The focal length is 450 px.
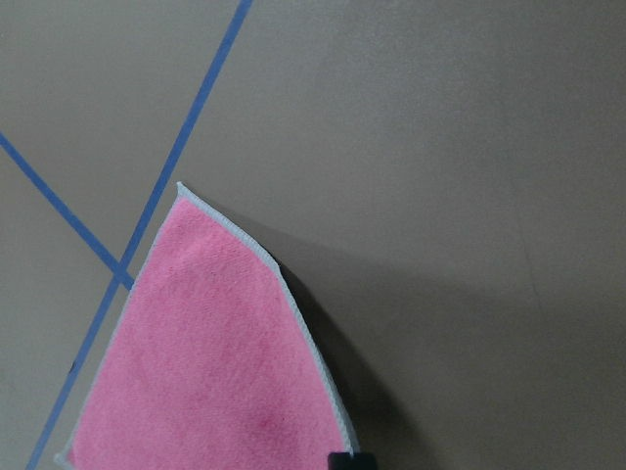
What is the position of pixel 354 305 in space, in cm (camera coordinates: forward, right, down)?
(23.7, 2.2, 3.8)

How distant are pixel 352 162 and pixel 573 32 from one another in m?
0.115

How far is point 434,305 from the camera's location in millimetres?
217

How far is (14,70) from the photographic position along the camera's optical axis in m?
0.466

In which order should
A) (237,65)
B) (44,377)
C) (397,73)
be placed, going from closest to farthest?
(397,73)
(237,65)
(44,377)

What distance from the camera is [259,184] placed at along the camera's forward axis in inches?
10.86

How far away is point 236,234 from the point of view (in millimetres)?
276

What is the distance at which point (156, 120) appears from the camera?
33.3 centimetres

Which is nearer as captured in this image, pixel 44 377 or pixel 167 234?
pixel 167 234

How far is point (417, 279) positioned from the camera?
222mm

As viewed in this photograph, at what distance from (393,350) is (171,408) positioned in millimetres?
154

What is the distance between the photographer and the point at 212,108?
304 mm

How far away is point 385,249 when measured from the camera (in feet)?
0.760

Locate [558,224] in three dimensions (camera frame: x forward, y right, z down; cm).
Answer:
(19.4, 10.5, -0.4)

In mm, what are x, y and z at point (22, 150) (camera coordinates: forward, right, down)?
(437, -283, -81)

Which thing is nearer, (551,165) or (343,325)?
(551,165)

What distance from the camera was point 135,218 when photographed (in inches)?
13.18

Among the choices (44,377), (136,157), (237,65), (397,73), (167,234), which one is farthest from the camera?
(44,377)

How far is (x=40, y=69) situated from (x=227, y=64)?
25.1 centimetres

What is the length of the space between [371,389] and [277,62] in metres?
0.197

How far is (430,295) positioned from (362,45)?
0.140 meters

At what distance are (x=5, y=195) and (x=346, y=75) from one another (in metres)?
0.386

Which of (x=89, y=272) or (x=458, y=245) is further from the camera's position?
(x=89, y=272)
